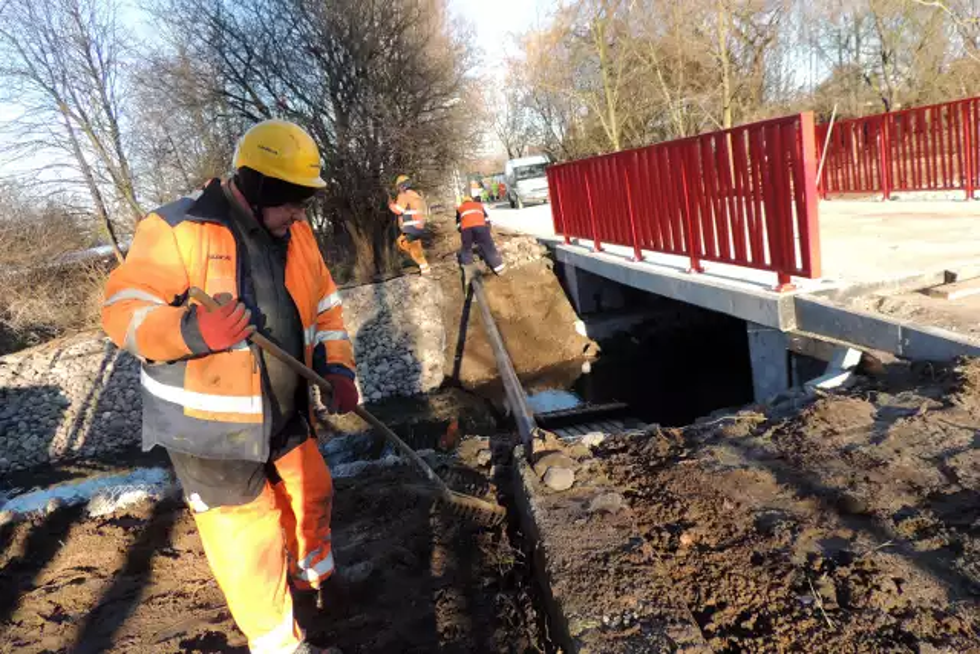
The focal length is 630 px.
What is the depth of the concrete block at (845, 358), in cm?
430.9
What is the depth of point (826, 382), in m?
4.211
